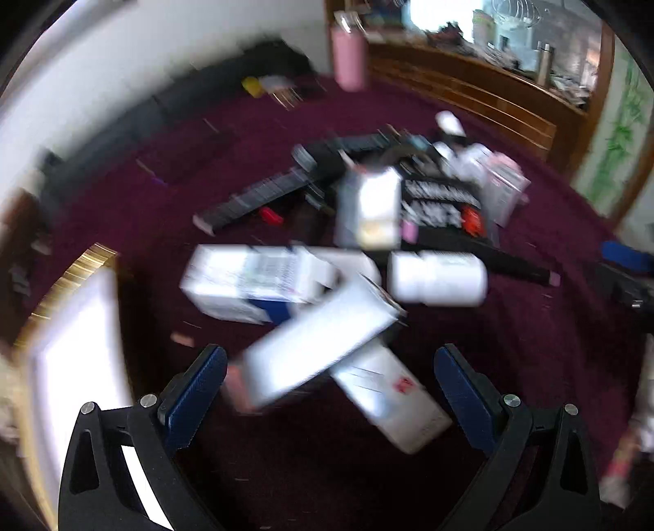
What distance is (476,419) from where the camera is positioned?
0.063 metres

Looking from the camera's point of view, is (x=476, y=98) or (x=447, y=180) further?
(x=476, y=98)

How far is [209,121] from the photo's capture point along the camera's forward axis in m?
0.388

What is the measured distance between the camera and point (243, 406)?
113mm

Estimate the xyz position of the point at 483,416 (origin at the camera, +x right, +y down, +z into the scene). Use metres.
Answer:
(0.050, 0.045, 0.060)

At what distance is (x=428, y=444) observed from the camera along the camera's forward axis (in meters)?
0.112

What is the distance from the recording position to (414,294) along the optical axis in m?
0.145

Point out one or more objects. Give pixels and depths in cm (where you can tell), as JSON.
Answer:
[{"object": "gold-edged open box", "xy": [73, 334]}, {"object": "tilted white box", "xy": [322, 351], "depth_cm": 11.1}]

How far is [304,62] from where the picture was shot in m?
1.065

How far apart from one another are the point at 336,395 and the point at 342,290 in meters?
0.066

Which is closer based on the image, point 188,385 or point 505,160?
point 188,385

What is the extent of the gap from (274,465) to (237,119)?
1.620ft

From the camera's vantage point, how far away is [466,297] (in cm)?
14.0

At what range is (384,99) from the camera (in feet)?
1.226

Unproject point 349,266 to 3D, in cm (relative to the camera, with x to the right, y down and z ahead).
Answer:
(1.3, -0.6, 15.2)

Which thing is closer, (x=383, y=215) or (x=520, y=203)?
(x=383, y=215)

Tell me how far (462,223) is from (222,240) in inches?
7.73

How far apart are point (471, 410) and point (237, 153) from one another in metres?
0.354
